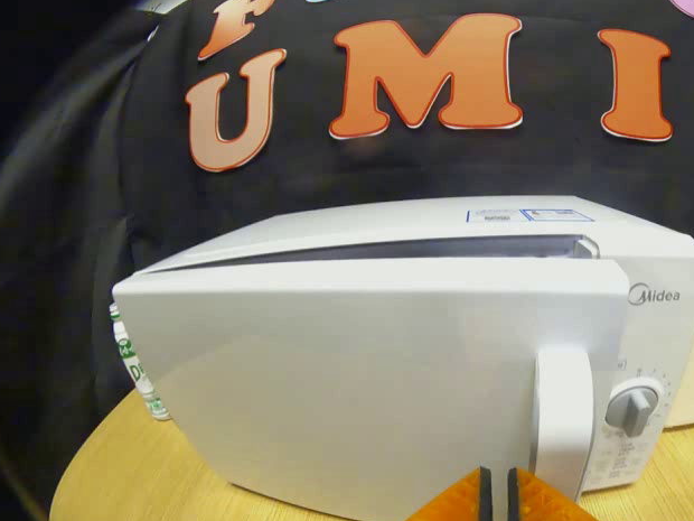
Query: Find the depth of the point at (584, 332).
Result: 10.9 cm.
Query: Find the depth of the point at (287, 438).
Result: 20.0 cm.
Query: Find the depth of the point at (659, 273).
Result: 12.4 cm.
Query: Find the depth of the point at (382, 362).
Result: 14.8 cm.
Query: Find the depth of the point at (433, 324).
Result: 13.2 cm.
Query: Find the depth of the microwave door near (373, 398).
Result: 15.7 cm.
